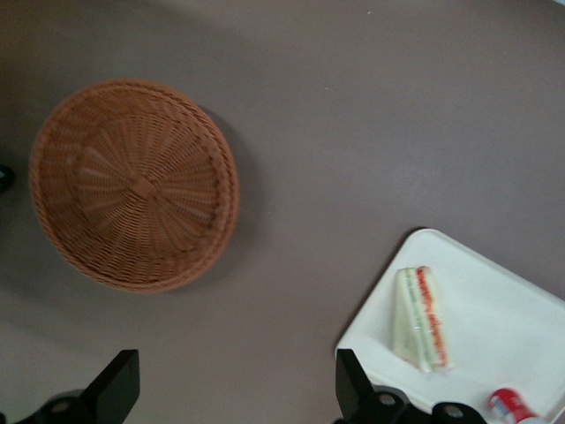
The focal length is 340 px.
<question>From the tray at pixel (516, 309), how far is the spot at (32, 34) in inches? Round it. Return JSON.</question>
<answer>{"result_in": 32}</answer>
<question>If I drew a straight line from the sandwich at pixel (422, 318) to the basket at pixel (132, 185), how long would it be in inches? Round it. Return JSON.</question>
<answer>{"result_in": 18}</answer>
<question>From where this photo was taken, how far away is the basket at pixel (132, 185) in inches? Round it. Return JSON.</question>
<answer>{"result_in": 20}</answer>
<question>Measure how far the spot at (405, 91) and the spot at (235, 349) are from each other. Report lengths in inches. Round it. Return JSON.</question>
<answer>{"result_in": 19}</answer>
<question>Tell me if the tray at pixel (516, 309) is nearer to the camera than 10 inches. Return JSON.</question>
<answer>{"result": false}</answer>
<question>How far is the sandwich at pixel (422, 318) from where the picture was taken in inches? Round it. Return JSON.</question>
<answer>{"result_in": 19}</answer>
